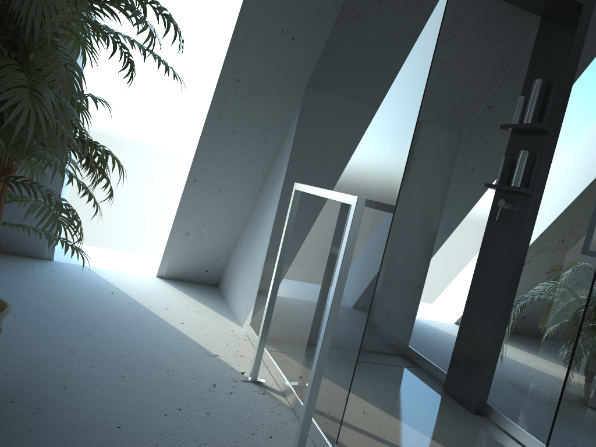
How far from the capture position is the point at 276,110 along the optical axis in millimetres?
2783

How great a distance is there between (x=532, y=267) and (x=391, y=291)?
2.92 feet

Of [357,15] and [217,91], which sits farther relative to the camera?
[217,91]

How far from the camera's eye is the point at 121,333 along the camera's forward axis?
7.81 feet

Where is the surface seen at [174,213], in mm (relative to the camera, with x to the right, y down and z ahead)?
(-791, -61, 3302)

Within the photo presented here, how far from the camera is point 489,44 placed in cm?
265

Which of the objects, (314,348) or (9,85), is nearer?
(9,85)

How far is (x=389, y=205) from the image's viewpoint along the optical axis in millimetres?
1621

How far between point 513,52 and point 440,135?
1.87 ft

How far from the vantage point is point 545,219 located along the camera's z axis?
7.64ft

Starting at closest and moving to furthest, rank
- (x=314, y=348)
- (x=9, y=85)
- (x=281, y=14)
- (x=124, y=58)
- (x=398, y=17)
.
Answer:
(x=9, y=85), (x=124, y=58), (x=398, y=17), (x=314, y=348), (x=281, y=14)

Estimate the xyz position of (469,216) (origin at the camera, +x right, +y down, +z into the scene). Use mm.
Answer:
(939, -40, 2828)

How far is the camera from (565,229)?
2212mm

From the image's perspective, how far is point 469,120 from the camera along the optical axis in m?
2.97

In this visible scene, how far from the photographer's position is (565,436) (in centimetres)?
144

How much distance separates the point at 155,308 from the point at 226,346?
0.58 m

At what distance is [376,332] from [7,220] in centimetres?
231

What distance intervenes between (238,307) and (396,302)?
939 millimetres

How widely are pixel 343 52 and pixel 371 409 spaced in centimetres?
156

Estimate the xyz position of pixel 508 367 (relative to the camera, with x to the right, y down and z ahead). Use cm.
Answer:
(96, 66, 236)

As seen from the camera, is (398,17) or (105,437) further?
(398,17)

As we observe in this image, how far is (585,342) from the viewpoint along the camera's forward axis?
1.25 m

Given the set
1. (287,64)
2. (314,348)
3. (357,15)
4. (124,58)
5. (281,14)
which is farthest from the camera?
(287,64)
